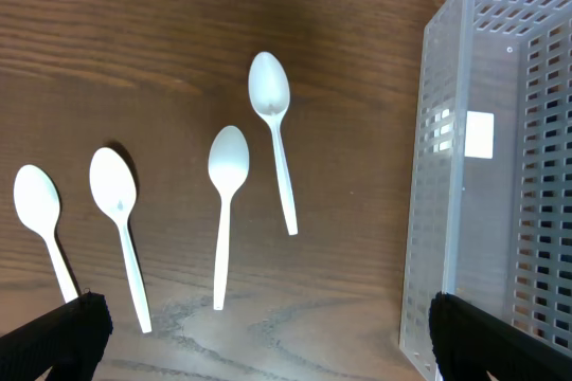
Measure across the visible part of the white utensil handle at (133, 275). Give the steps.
True size ≈ 10.0 cm
Edges: (121, 224), (148, 331)
Size in pixels = √((148 - 121)² + (331 - 224)²) = 110 px
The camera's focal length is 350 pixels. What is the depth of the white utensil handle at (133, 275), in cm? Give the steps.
Distance = focal length × true size / size in pixels = 350 × 10.0 / 110 = 31.8 cm
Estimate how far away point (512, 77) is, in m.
0.341
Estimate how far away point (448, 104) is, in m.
0.267
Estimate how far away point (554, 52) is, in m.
0.307
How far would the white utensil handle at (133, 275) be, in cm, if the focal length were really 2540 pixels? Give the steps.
Distance = focal length × true size / size in pixels = 2540 × 10.0 / 110 = 230.9 cm
